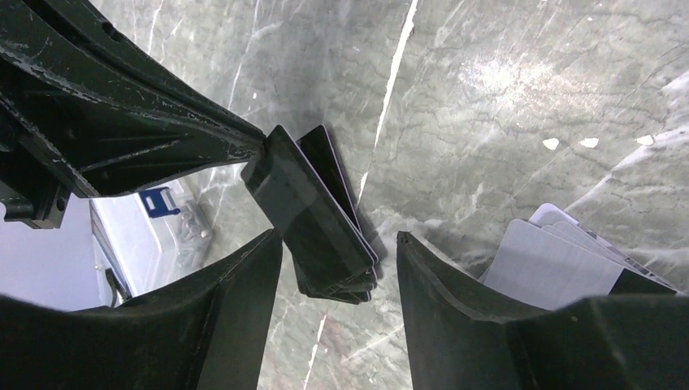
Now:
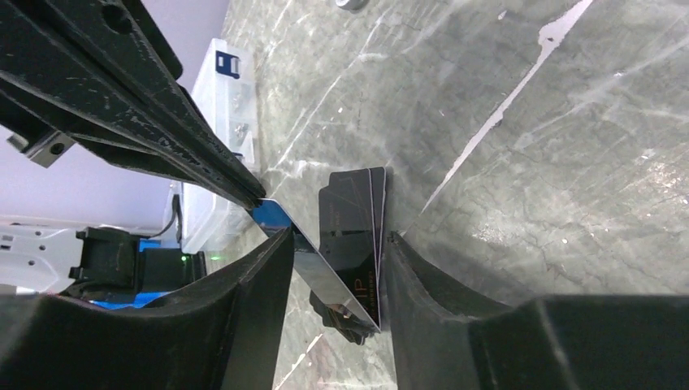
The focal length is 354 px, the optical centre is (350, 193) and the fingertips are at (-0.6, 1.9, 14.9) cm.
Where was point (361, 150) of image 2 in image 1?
[292, 122]
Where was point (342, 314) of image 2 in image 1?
[338, 285]
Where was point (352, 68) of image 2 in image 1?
[250, 51]
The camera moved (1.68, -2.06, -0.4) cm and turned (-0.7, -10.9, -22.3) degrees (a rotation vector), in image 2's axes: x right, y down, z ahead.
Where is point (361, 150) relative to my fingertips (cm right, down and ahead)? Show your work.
Same point in image 1: (292, 122)
Lens distortion: small
With the camera's turn undone = (292, 122) rotated by (0.7, 10.9, 22.3) degrees = (390, 114)
Shift in y = 114 - 150 = -36 px
Pixels from centre = 114 - 193 = -79 px
Depth = (focal length * move down - pixels from centre * move ahead) / shift = (354 * (-2.06) - (-79) * (-0.4)) / (-36) = (-729.24 - 31.6) / (-36) = -760.84 / (-36) = 21.1 cm
Right of the camera = (x - centre x) * depth / focal length = (361 - 350) * 21.1 / 354 = 0.7 cm
Down from the camera = (y - centre y) * depth / focal length = (150 - 193) * 21.1 / 354 = -2.6 cm
From the fingertips = (right, down, depth) - fingertips = (0.7, -2.6, 21.1) - (-0.6, 1.9, 14.9) = (1.3, -4.5, 6.2) cm
Is that point where the fingertips would close? no
